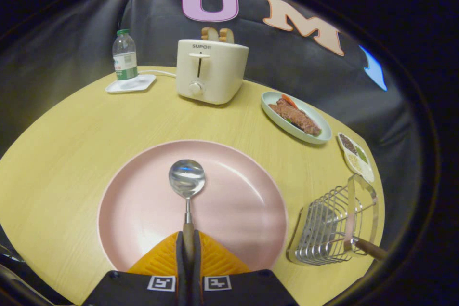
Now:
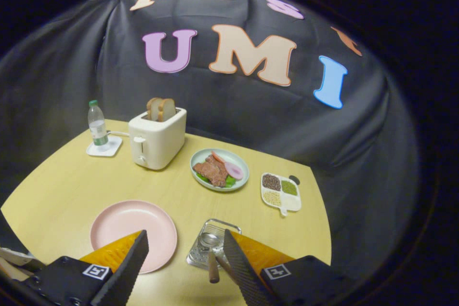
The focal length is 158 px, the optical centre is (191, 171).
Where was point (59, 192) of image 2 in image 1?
[58, 140]
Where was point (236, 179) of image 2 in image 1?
[319, 131]
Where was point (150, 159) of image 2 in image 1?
[209, 87]
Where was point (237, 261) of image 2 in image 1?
on the gripper
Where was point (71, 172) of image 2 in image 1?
[80, 114]
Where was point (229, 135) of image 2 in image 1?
[286, 89]
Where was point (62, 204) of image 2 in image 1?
[58, 156]
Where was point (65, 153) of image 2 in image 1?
[77, 99]
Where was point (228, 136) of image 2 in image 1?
[284, 90]
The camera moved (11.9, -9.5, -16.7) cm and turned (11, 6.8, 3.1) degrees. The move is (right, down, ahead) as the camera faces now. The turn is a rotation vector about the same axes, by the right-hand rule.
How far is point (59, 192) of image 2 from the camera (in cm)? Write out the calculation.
In image 1: (58, 140)
Lens distortion: too large to triangulate
Depth by eye ≈ 39.0 cm
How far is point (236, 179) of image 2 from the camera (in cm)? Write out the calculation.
In image 1: (319, 131)
Lens distortion: too large to triangulate
Depth by eye ≈ 48.8 cm
